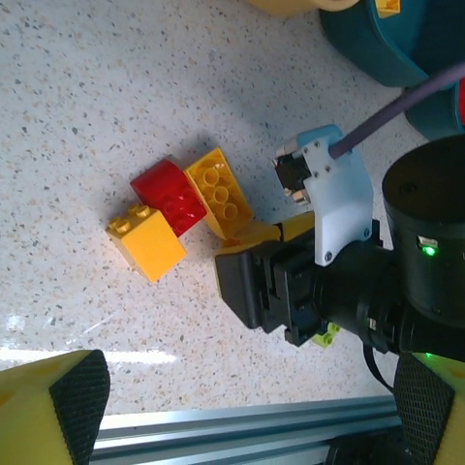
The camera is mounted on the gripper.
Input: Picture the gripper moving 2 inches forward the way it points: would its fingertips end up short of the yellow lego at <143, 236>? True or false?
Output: true
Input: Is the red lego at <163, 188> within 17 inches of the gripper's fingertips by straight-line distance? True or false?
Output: true
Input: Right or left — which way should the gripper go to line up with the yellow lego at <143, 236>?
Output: left
